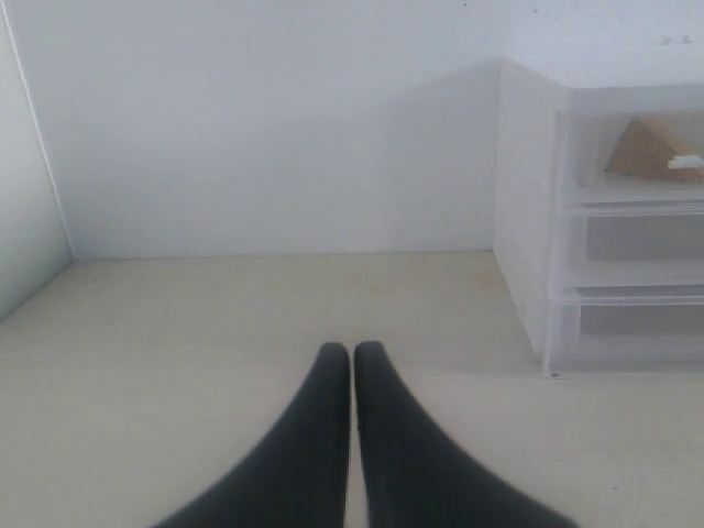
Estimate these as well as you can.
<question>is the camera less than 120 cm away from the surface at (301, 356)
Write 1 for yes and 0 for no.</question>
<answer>1</answer>
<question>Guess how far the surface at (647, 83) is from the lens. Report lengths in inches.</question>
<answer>14.4 in</answer>
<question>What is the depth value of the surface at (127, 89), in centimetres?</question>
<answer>63.9 cm</answer>
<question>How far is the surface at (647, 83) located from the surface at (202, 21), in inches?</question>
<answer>17.7 in</answer>
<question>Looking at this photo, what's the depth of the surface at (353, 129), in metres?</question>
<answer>0.641 m</answer>
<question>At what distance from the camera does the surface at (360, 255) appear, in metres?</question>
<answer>0.701 m</answer>
